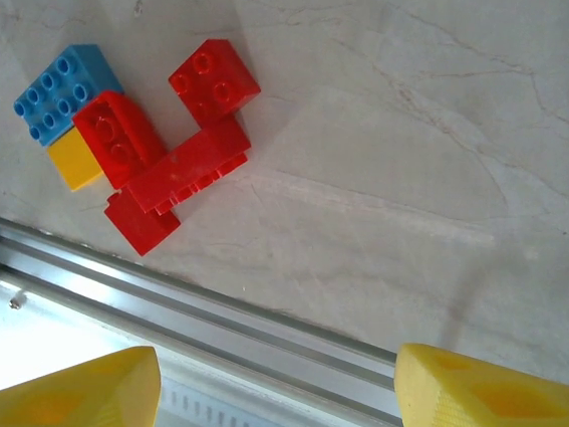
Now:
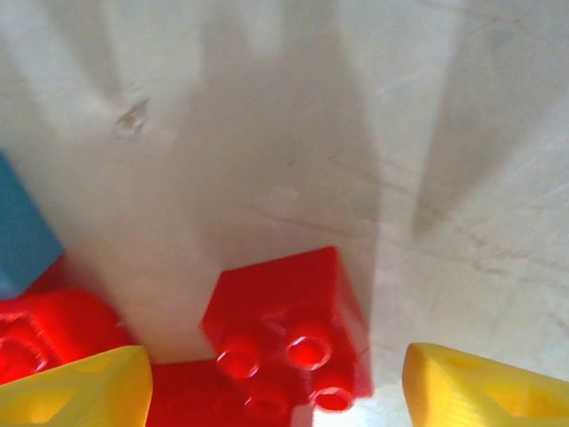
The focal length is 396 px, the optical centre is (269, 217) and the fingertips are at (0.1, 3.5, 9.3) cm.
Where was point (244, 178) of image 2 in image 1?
[182, 18]
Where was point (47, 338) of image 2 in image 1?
[117, 117]
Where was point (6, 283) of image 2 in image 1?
[97, 89]
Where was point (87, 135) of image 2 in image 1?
[124, 22]
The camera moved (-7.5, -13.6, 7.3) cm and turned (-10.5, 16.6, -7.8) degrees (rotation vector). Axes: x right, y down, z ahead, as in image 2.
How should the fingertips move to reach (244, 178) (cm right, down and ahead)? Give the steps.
Same point in image 1: (182, 18)
Lens distortion: small
Corrected for the turn = (182, 18) rotated by (10.5, -16.6, 7.8) degrees = (71, -137)
Disparity in y = -137 − 178 = -315 px
Pixels from centre = -137 − 217 = -354 px
Depth = (focal length × move down − pixels from centre × move ahead) ÷ disparity = (396 × (-13.6) − (-354) × 7.3) ÷ (-315) = (-5385.6 − (-2584.2)) ÷ (-315) = -2801.4 ÷ (-315) = 8.9 cm
Right of the camera = (x − centre x) × depth ÷ focal length = (244 − 269) × 8.9 ÷ 396 = -0.6 cm
Down from the camera = (y − centre y) × depth ÷ focal length = (178 − 217) × 8.9 ÷ 396 = -0.9 cm
Offset = (right, down, depth) − fingertips = (-0.6, -0.9, 8.9) − (0.1, 3.5, 9.3) = (-0.7, -4.4, -0.4) cm
Is that point where the fingertips would close? no
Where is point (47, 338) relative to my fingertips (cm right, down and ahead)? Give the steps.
Same point in image 1: (117, 117)
Lens distortion: small
Corrected for the turn = (117, 117) rotated by (10.5, -16.6, 7.8) degrees = (-30, -27)
Disparity in y = -27 − 338 = -365 px
Pixels from centre = -27 − 217 = -244 px
Depth = (focal length × move down − pixels from centre × move ahead) ÷ disparity = (396 × (-13.6) − (-244) × 7.3) ÷ (-365) = (-5385.6 − (-1781.2)) ÷ (-365) = -3604.4 ÷ (-365) = 9.9 cm
Right of the camera = (x − centre x) × depth ÷ focal length = (47 − 269) × 9.9 ÷ 396 = -5.6 cm
Down from the camera = (y − centre y) × depth ÷ focal length = (338 − 217) × 9.9 ÷ 396 = 3.0 cm
Offset = (right, down, depth) − fingertips = (-5.6, 3.0, 9.9) − (0.1, 3.5, 9.3) = (-5.7, -0.5, 0.6) cm
Is that point where the fingertips would close? no
